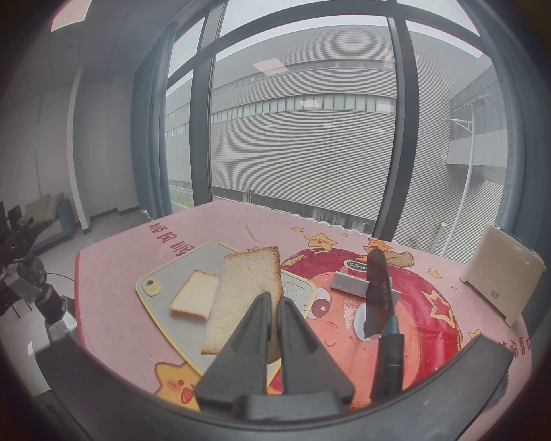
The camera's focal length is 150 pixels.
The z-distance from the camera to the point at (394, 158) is 57 cm.
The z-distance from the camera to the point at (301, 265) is 29 cm.
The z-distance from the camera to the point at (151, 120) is 116 cm.
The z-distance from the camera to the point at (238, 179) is 119 cm.
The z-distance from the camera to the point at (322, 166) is 82 cm.
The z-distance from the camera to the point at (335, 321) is 18 cm.
